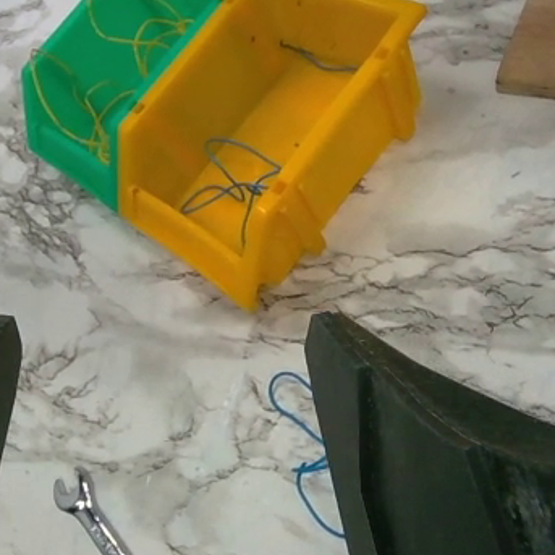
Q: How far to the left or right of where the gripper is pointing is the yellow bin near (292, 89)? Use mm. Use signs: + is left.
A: -79
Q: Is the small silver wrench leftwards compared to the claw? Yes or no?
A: Yes
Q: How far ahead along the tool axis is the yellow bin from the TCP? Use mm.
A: 278
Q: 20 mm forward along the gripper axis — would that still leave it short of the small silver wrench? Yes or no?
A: Yes
